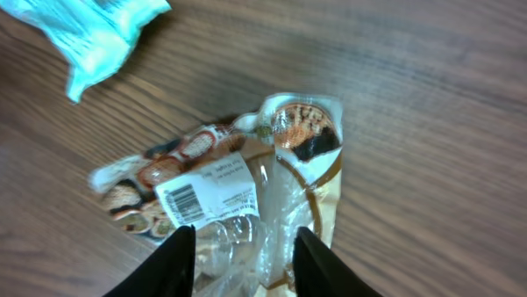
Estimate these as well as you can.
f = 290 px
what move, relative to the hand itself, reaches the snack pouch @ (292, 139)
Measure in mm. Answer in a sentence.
Move 28 mm right, 2 mm up and 78 mm forward.
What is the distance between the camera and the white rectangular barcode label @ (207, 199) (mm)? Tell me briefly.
152 mm or so.
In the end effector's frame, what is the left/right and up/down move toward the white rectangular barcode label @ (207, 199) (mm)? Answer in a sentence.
The in-plane displacement from the gripper axis to the white rectangular barcode label @ (207, 199) amounts to 20 mm left and 22 mm down.
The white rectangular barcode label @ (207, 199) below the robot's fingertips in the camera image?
No.
